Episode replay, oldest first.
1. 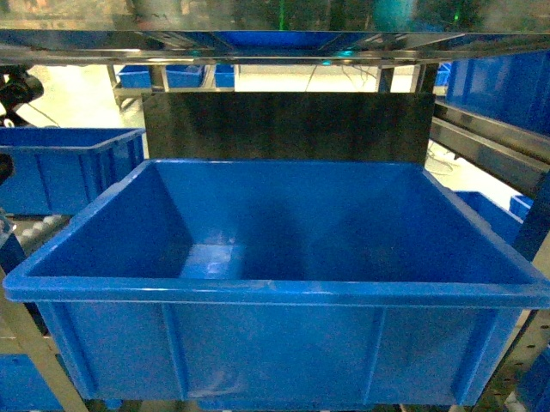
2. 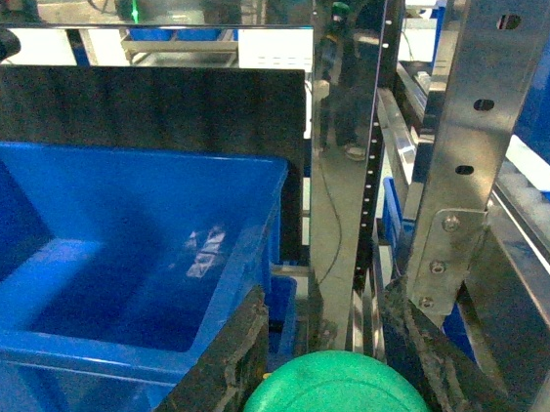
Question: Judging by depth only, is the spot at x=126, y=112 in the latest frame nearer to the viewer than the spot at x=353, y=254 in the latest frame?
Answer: No

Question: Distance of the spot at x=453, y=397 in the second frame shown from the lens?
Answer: Approx. 6.3 centimetres

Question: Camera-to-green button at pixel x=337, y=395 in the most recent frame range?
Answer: Approx. 7.1 centimetres

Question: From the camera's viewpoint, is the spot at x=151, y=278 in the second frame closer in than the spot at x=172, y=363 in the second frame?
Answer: No

